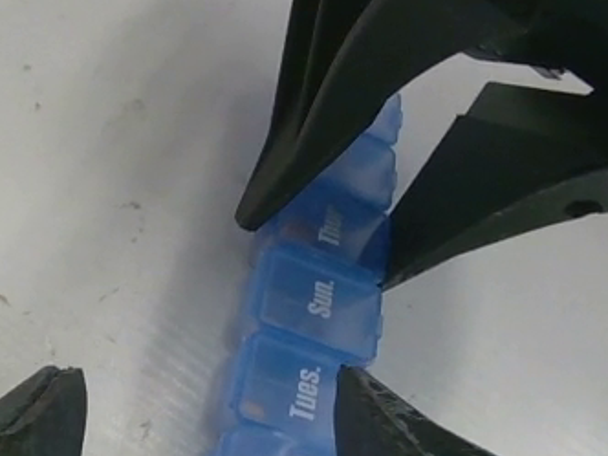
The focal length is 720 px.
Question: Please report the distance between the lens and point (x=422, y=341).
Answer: Its depth is about 24.6cm.

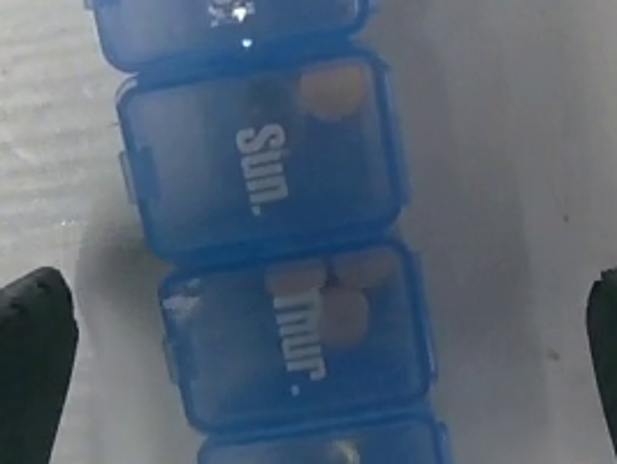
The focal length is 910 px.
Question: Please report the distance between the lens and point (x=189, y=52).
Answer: Its depth is about 12.7cm.

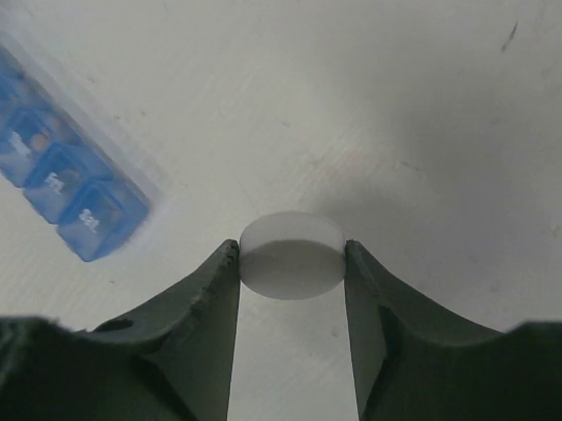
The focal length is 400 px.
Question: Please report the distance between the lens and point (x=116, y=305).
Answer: Its depth is about 23.9cm.

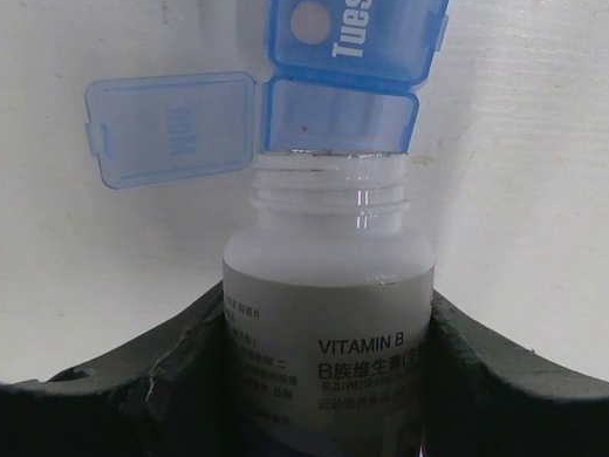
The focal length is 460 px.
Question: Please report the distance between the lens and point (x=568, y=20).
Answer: Its depth is about 11.9cm.

